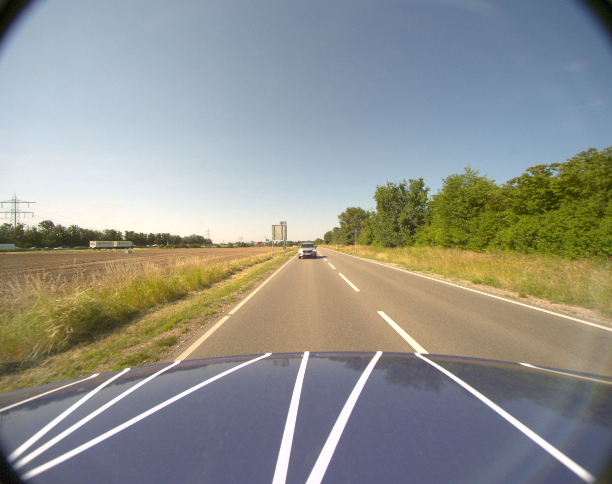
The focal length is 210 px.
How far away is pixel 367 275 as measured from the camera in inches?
406

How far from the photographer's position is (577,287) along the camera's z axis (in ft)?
18.9

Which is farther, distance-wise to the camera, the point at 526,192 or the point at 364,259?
the point at 364,259

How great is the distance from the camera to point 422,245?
737 inches

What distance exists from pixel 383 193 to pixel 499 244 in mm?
12781

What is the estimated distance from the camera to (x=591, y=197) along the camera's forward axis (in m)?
7.68

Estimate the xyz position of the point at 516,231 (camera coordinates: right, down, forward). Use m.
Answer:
(9.62, -0.59, 9.90)

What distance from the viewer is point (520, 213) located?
10.6 metres

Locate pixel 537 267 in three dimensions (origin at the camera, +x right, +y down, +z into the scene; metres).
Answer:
(7.72, 0.78, 7.20)

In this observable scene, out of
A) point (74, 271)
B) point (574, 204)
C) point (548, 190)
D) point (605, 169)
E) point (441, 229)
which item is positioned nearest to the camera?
point (605, 169)

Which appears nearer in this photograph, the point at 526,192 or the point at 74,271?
the point at 526,192

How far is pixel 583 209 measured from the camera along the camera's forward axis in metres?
7.71

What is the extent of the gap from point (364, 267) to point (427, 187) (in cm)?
1391

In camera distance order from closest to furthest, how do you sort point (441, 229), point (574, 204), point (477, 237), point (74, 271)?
point (574, 204), point (477, 237), point (441, 229), point (74, 271)

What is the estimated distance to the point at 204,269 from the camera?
1042cm

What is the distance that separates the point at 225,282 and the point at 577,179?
625 inches

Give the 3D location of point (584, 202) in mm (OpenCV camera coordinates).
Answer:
(11167, -1688, 8672)

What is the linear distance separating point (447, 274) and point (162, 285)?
36.5 ft

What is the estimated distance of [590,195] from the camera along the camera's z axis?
25.6ft

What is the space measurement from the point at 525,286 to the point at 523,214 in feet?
20.4

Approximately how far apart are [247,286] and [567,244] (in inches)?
472

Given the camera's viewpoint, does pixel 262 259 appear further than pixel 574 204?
Yes

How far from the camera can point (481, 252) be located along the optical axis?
1179 cm
